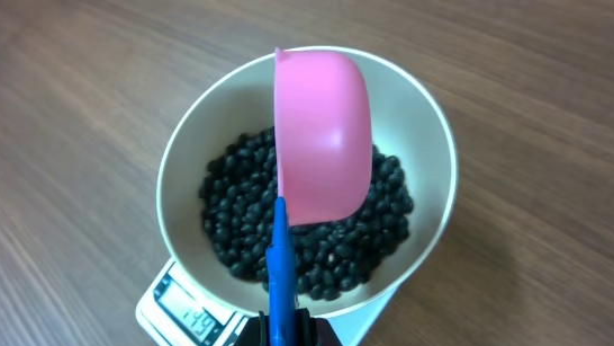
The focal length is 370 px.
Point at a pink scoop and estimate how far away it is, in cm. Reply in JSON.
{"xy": [323, 125], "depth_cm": 12.4}
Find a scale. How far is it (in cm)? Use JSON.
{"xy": [193, 327], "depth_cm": 26.9}
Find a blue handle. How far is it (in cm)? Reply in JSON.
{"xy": [280, 253], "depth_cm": 9.0}
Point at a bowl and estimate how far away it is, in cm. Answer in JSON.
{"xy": [231, 112], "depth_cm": 25.3}
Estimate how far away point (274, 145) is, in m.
0.260
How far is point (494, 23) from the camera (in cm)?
32.7
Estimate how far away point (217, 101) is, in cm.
24.3
